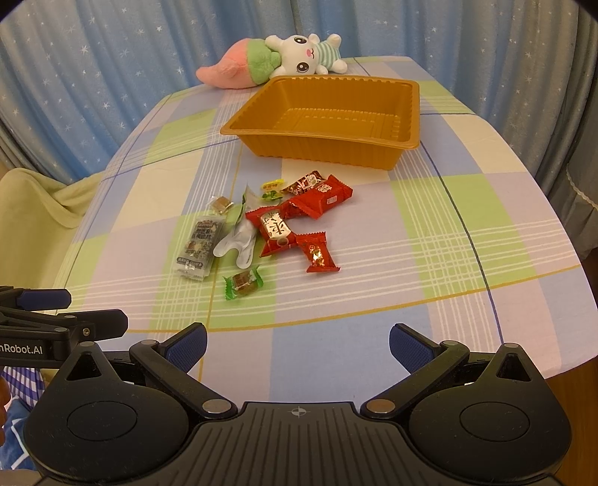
For the surface at (102, 76) versus the surface at (125, 391), the deeper object is the surface at (102, 76).
The distance from the surface at (245, 239) to the surface at (222, 214) is 8 cm.
The vector from the surface at (501, 304) to the surface at (118, 163) has a length of 75 cm.
The surface at (245, 239) appears at a camera distance of 30 cm.
From the viewpoint of this photo, the surface at (231, 366) is 25 cm away.
Looking through the camera, the surface at (222, 214) is about 36 cm away.
The surface at (501, 304) has a depth from the camera of 23 cm.
